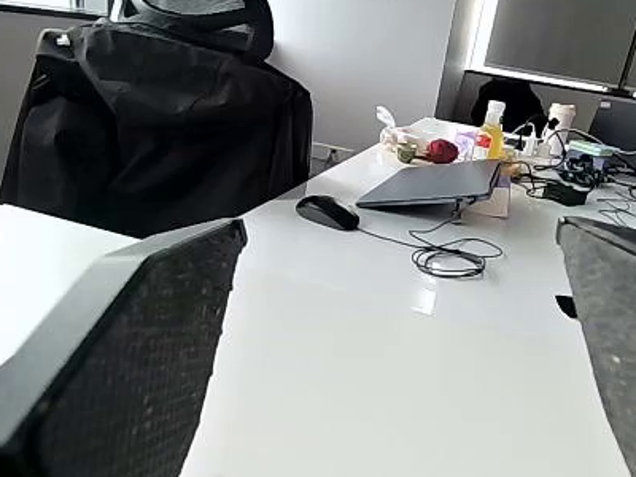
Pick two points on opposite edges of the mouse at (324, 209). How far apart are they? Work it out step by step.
Physical span: about 10.0 cm
Edges: (299, 201), (357, 221)
Apparent span = sqrt((357 - 299)^2 + (221 - 201)^2) = 61 px
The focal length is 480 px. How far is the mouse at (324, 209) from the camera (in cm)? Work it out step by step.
Depth = focal length * physical span / apparent span = 480 * 10.0 / 61 = 78.7 cm
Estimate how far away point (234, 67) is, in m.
0.771
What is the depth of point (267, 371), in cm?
40.9
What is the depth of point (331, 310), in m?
0.516
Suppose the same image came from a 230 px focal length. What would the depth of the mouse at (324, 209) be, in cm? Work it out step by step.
Depth = focal length * physical span / apparent span = 230 * 10.0 / 61 = 37.7 cm
